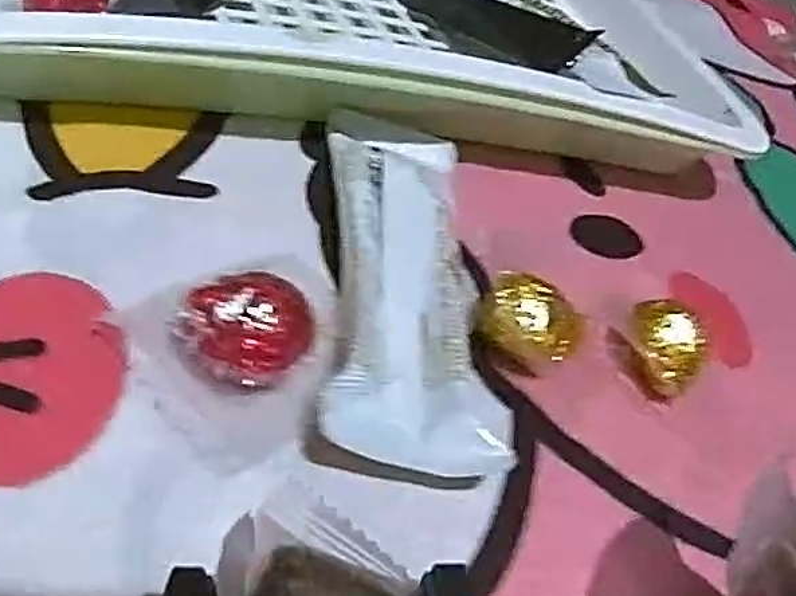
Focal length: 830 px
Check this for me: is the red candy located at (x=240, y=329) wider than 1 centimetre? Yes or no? Yes
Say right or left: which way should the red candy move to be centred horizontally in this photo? right
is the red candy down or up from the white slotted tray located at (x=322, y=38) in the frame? down
